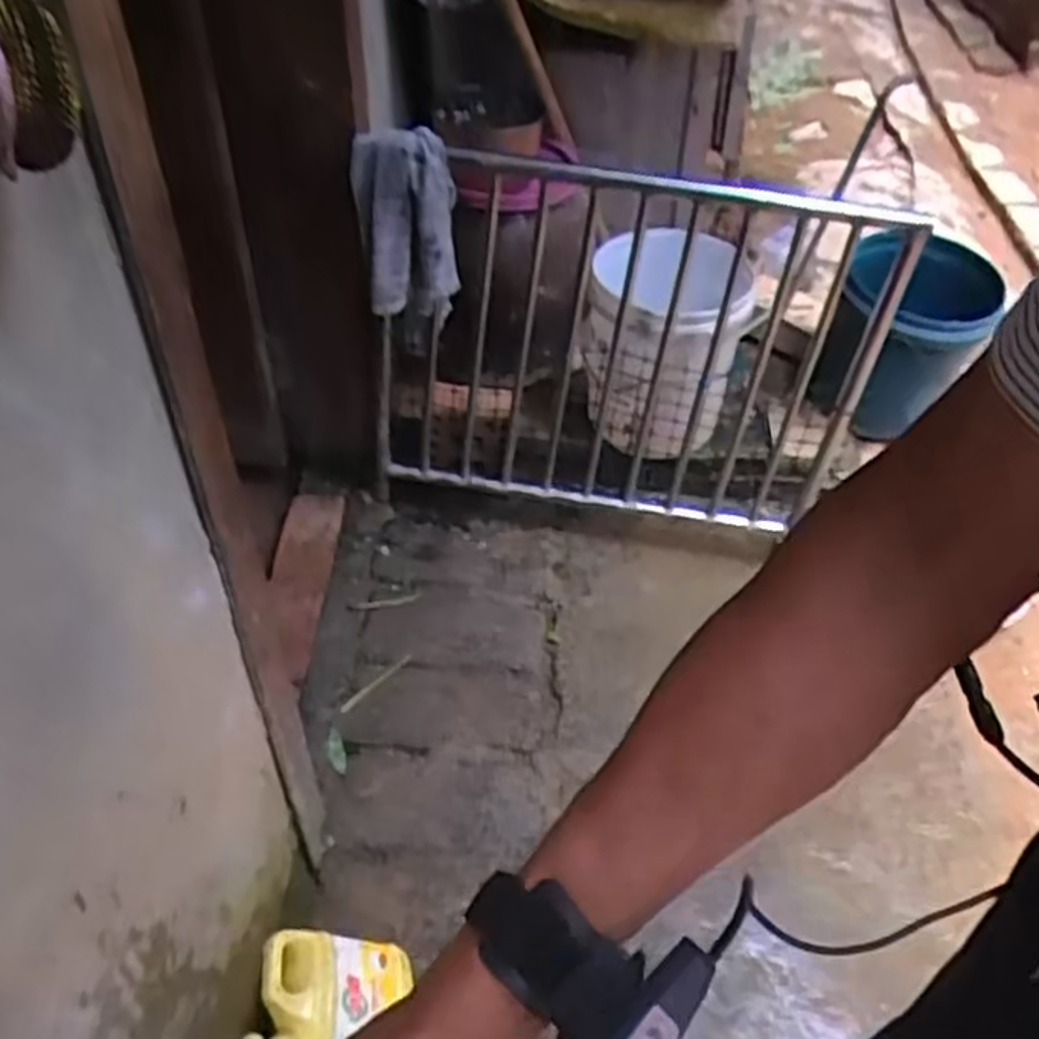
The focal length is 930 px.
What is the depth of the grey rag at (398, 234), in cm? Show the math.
Endpoints: (393, 128), (425, 317)
Real span ≈ 29.5 cm
Apparent span = √((425 − 393)² + (317 − 128)²) = 192 px
Depth = focal length × real span / apparent span = 930 × 29.5 / 192 = 142.9 cm
